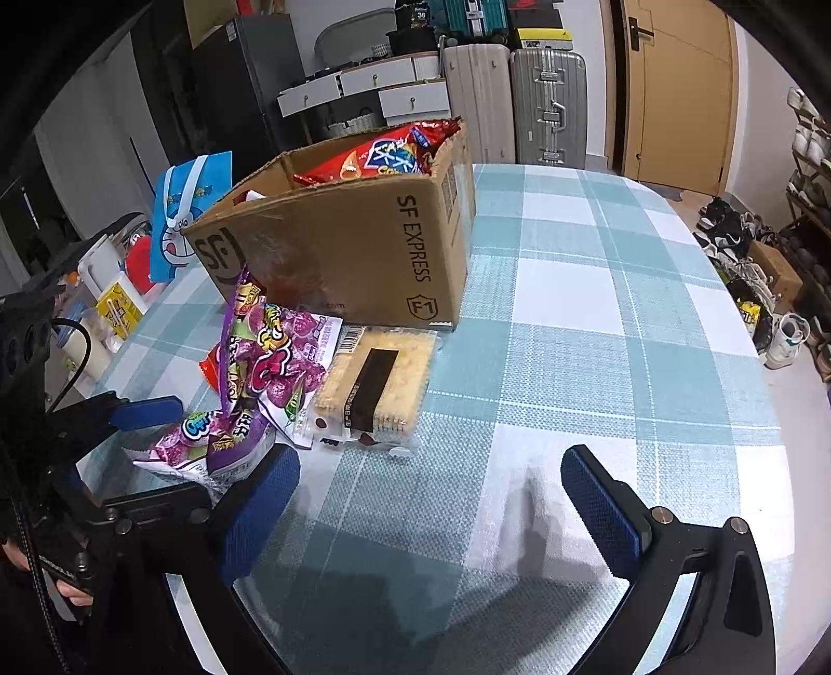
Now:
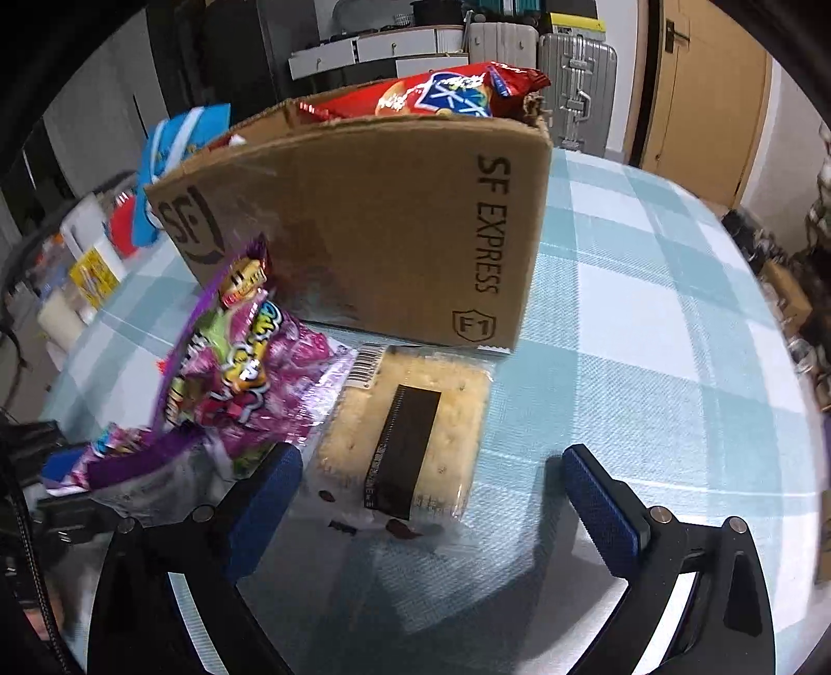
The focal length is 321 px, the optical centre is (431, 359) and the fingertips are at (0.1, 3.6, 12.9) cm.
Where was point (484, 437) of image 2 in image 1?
[432, 381]
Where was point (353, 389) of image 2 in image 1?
[342, 354]
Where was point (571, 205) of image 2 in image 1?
[521, 213]
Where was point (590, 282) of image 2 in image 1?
[528, 271]
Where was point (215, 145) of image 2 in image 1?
[236, 197]
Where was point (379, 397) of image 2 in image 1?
[358, 357]
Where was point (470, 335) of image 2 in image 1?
[422, 315]
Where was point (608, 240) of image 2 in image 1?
[550, 236]
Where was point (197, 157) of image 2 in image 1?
[220, 205]
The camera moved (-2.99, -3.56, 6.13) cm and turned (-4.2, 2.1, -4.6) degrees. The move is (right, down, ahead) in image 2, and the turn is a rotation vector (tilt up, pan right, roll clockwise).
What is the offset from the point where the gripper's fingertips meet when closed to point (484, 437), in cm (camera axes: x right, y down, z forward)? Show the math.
In image 1: (432, 381)
Lens distortion: small
Corrected for the turn = (432, 381) rotated by (4.2, -2.1, 4.6) degrees = (419, 357)
Shift in y = 357 − 437 = -80 px
Pixels from centre = 357 − 359 = -2 px
Depth = (focal length × move down − pixels from centre × move ahead) ÷ shift = (321 × (-3.56) − (-2) × 6.13) ÷ (-80) = (-1142.76 − (-12.26)) ÷ (-80) = -1130.5 ÷ (-80) = 14.1 cm
Right of the camera = (x − centre x) × depth ÷ focal length = (484 − 431) × 14.1 ÷ 321 = 2.3 cm
Down from the camera = (y − centre y) × depth ÷ focal length = (437 − 359) × 14.1 ÷ 321 = 3.4 cm
Offset = (right, down, depth) − fingertips = (2.3, 3.4, 14.1) − (0.1, 3.6, 12.9) = (2.2, -0.2, 1.2) cm
Between the fingers? maybe
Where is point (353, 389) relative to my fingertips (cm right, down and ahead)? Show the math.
In image 1: (342, 354)
Lens distortion: small
Corrected for the turn = (342, 354) rotated by (4.2, -2.1, 4.6) degrees = (330, 323)
Shift in y = 323 − 389 = -66 px
Pixels from centre = 323 − 359 = -36 px
Depth = (focal length × move down − pixels from centre × move ahead) ÷ shift = (321 × (-3.56) − (-36) × 6.13) ÷ (-66) = (-1142.76 − (-220.68)) ÷ (-66) = -922.08 ÷ (-66) = 14.0 cm
Right of the camera = (x − centre x) × depth ÷ focal length = (353 − 431) × 14.0 ÷ 321 = -3.4 cm
Down from the camera = (y − centre y) × depth ÷ focal length = (389 − 359) × 14.0 ÷ 321 = 1.3 cm
Offset = (right, down, depth) − fingertips = (-3.4, 1.3, 14.0) − (0.1, 3.6, 12.9) = (-3.5, -2.3, 1.1) cm
Between the fingers? no
